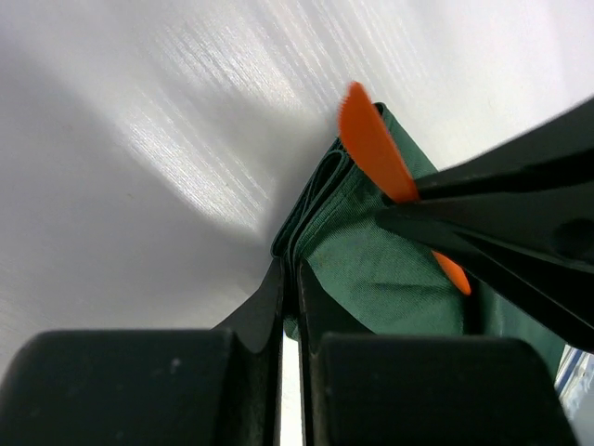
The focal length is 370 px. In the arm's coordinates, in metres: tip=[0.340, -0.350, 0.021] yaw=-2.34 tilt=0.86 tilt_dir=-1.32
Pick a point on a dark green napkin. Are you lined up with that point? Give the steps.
Dark green napkin: at (386, 279)
Spot straight below the gripper: (283, 266)
Gap right in the image ≈ 0.055 m
Gap up in the image ≈ -0.014 m
Image right, in the arm's axes = (cos(yaw), sin(yaw)) = (cos(-2.34), sin(-2.34)) = (-0.696, -0.718)
Image up, in the arm's axes = (-sin(yaw), cos(yaw)) = (0.718, -0.696)
Move = gap right × image right + gap up × image up = 0.055 × (-0.696, -0.718) + (-0.014) × (0.718, -0.696) = (-0.048, -0.030) m
Goal = tip + move = (0.340, -0.350) + (-0.048, -0.030) = (0.292, -0.380) m
Distance to move = √((-0.048)² + (-0.030)²) = 0.057 m
Lined up (within 0.02 m)? 0.057 ≥ 0.02, so no
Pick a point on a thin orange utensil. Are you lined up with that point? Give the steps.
Thin orange utensil: at (368, 141)
Spot straight below the gripper: (283, 266)
Gap right in the image ≈ -0.003 m
Gap up in the image ≈ 0.049 m
Image right, in the arm's axes = (cos(yaw), sin(yaw)) = (cos(-2.34), sin(-2.34)) = (-0.696, -0.718)
Image up, in the arm's axes = (-sin(yaw), cos(yaw)) = (0.718, -0.696)
Move = gap right × image right + gap up × image up = -0.003 × (-0.696, -0.718) + 0.049 × (0.718, -0.696) = (0.037, -0.032) m
Goal = tip + move = (0.340, -0.350) + (0.037, -0.032) = (0.377, -0.382) m
Distance to move = √(0.037² + (-0.032)²) = 0.049 m
Lined up (within 0.02 m)? 0.049 ≥ 0.02, so no
